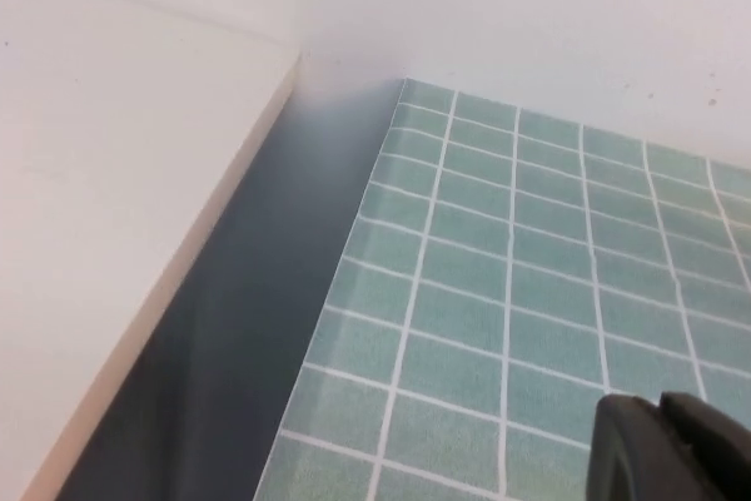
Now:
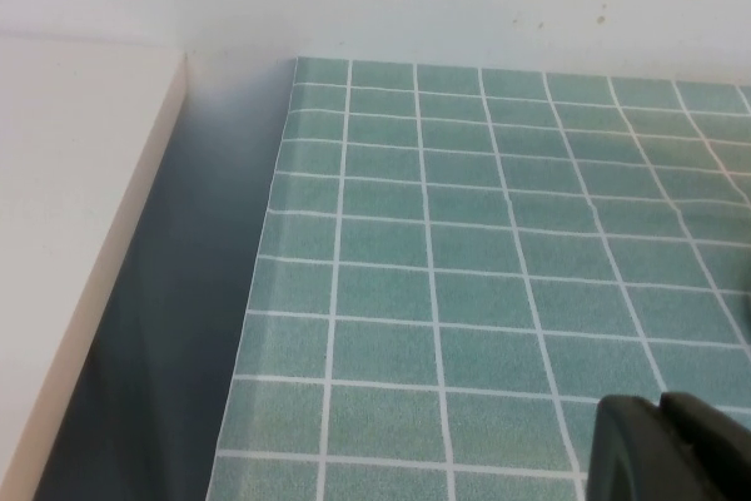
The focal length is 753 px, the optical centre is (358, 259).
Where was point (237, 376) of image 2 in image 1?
[307, 364]
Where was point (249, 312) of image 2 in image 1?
[327, 307]
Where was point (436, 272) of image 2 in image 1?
[512, 309]
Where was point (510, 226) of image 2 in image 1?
[591, 281]
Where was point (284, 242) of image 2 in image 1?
[369, 249]
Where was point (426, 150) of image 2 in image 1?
[518, 192]
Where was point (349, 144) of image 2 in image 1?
[444, 170]
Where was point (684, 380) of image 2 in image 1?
hidden
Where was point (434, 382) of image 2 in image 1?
[497, 414]
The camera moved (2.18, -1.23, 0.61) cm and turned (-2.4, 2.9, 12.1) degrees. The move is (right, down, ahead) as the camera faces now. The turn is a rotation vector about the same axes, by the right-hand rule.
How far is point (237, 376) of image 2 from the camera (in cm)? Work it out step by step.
In image 1: (307, 364)
Lens distortion: small
Without the rotation = (307, 364) rotated by (2.4, -2.9, -12.1) degrees = (289, 345)
Shift in x = 289 − 237 = 52 px
Pixels from centre = 289 − 358 = -69 px
Depth = (focal length × move right − pixels from centre × move ahead) ÷ shift = (753 × 2.18 − (-69) × 0.61) ÷ 52 = (1641.54 − (-42.09)) ÷ 52 = 1683.63 ÷ 52 = 32.4 cm
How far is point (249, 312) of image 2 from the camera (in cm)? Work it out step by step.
In image 1: (327, 307)
Lens distortion: small
Without the rotation = (327, 307) rotated by (2.4, -2.9, -12.1) degrees = (297, 285)
Shift in x = 297 − 249 = 48 px
Pixels from centre = 297 − 358 = -61 px
Depth = (focal length × move right − pixels from centre × move ahead) ÷ shift = (753 × 2.18 − (-61) × 0.61) ÷ 48 = (1641.54 − (-37.21)) ÷ 48 = 1678.75 ÷ 48 = 35.0 cm
